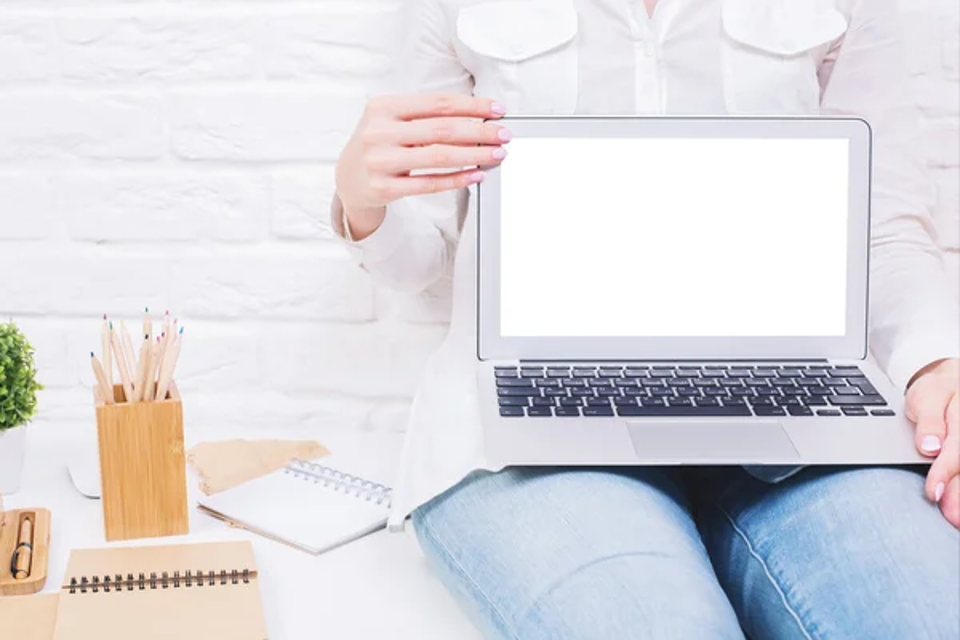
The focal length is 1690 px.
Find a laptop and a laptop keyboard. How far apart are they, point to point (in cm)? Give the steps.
Laptop: at (682, 296), depth ≈ 138.1 cm
Laptop keyboard: at (687, 391), depth ≈ 132.4 cm
Difference across the image ≈ 7.5 cm
Depth difference = 138.1 - 132.4 = 5.7 cm
Total distance = √(difference across the image² + depth difference²) = √(7.5² + 5.7²) = 9.4 cm
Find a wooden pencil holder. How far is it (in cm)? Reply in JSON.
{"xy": [143, 468], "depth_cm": 134.7}
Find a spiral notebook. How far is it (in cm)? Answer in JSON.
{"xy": [306, 506], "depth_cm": 142.5}
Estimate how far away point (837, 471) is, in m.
1.23
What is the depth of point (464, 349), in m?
1.42
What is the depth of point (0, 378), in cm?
142.4
